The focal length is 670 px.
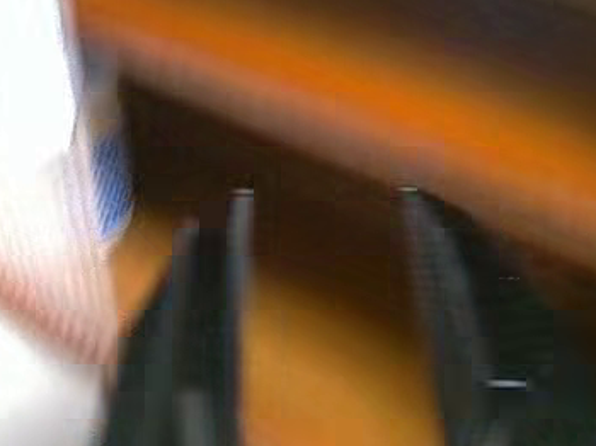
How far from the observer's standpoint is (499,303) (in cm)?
8.3

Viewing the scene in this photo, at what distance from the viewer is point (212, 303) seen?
90 mm

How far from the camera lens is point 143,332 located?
8.5cm

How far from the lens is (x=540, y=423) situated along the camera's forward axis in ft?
0.242

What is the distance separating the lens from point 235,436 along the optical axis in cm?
8.4

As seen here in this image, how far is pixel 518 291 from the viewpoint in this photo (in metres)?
0.085

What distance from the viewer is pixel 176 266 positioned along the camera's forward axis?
93mm

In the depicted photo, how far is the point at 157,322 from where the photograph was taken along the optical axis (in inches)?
3.39

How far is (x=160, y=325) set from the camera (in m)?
0.085
